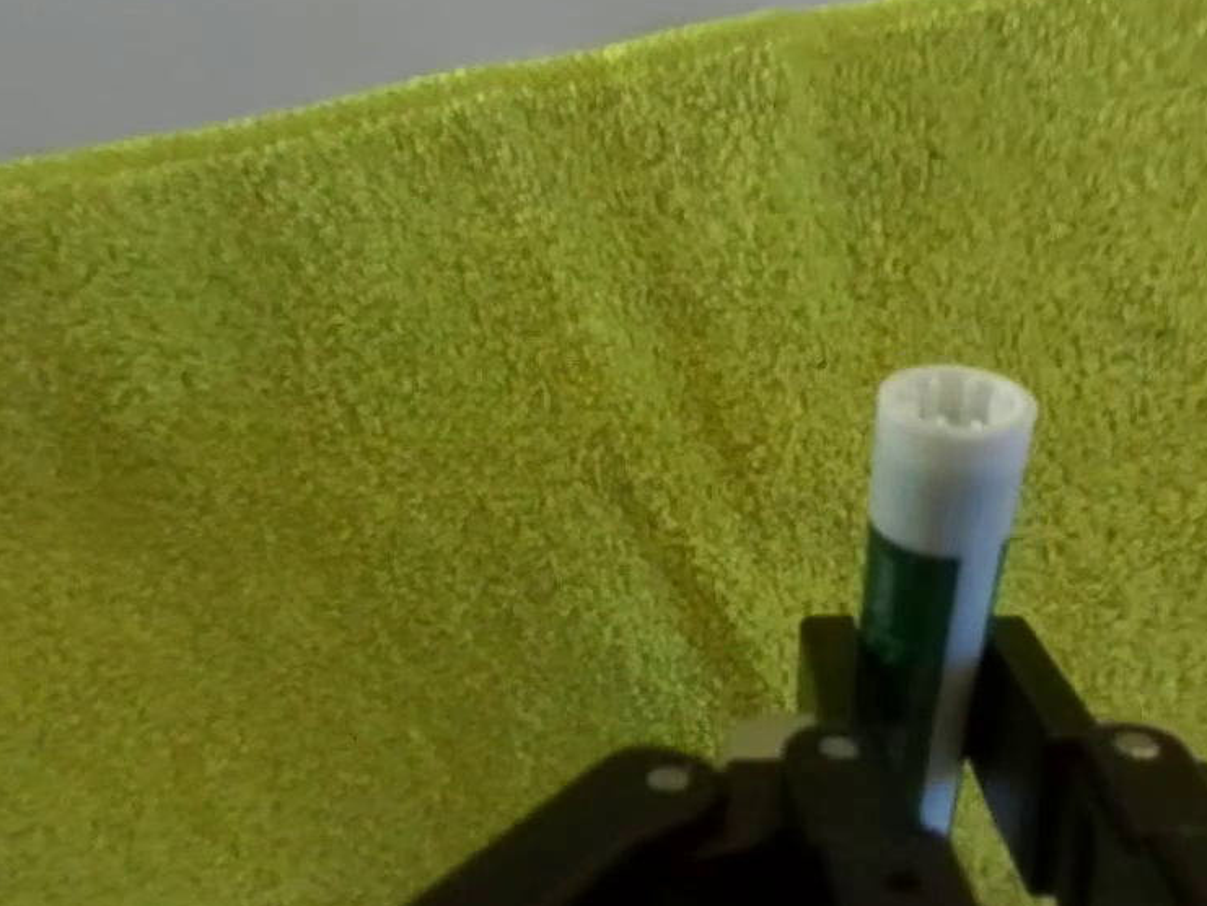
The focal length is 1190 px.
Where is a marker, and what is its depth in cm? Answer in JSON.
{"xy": [953, 408], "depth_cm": 14.8}
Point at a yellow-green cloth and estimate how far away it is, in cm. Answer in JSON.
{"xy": [346, 522], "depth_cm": 22.1}
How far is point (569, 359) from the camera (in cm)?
21.6
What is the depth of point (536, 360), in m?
0.216
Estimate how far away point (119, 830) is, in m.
0.232
